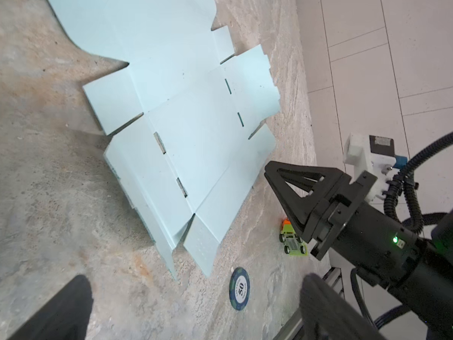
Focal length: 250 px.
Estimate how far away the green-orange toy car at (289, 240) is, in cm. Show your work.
Real size ≈ 5.0 cm
Edge pixels: (281, 229), (301, 255)
Size in the image = sqrt((301 - 281)^2 + (255 - 229)^2) = 33 px
Depth = focal length * real size / size in the image = 250 * 5.0 / 33 = 37.9 cm
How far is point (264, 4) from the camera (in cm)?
47.9
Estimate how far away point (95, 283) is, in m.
0.167
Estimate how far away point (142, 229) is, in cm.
20.1
